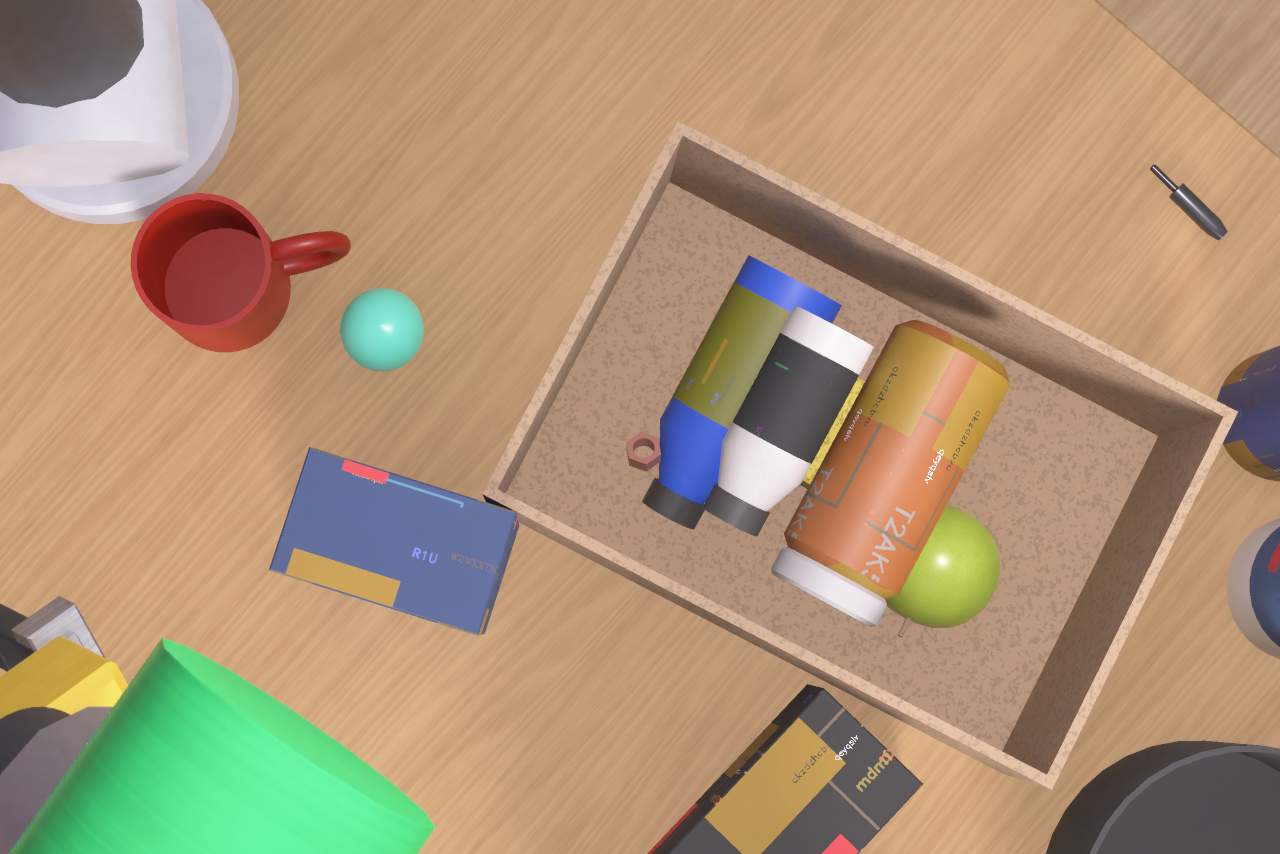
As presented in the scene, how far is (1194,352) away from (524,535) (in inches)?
14.43

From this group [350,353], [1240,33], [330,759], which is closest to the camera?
[330,759]

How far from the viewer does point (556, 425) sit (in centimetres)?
120.5

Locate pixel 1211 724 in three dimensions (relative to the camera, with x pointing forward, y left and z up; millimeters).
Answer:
(1209, -298, -155)

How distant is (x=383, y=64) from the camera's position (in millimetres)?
1220

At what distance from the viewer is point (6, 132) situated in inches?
41.78

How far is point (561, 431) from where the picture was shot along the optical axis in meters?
1.205

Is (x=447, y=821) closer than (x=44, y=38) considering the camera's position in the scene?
No

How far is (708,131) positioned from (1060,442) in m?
0.247

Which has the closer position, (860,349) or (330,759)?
(330,759)

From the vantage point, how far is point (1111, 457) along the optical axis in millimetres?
1216

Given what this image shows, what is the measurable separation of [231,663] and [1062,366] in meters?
0.450

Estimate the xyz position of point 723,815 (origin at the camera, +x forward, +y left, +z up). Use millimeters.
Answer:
(1122, -40, -188)

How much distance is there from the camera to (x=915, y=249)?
110.2 cm

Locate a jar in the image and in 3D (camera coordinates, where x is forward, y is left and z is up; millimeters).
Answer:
[891, 470], at (1090, -118, -20)

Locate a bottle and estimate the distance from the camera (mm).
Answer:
(723,385), 1132 mm

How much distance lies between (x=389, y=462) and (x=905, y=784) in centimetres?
31.1

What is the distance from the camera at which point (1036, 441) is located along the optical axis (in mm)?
1215

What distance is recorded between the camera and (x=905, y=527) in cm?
109.4
